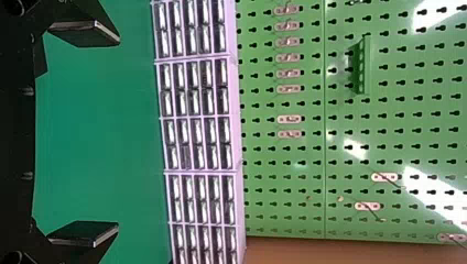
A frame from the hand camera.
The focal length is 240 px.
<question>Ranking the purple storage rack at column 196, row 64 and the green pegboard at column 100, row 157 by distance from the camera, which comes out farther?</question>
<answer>the purple storage rack</answer>
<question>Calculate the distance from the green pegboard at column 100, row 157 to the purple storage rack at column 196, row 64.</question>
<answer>35.2cm</answer>
